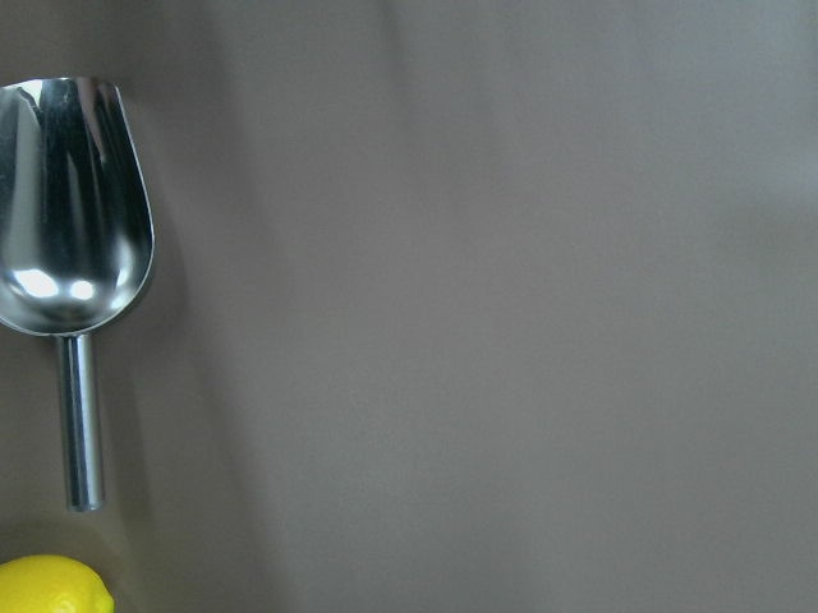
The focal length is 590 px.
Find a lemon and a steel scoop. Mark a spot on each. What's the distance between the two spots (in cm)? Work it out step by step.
Lemon: pixel (38, 584), depth: about 33.4 cm
Steel scoop: pixel (74, 213), depth: about 32.8 cm
Difference across the image: about 21.1 cm
Depth difference = 33.4 - 32.8 = 0.6 cm
Total distance = sqrt(difference across the image^2 + depth difference^2) = sqrt(21.1^2 + 0.6^2) = 21.1 cm
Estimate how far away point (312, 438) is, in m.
0.38
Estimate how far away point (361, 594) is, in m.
0.40
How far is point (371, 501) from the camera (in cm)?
38.9
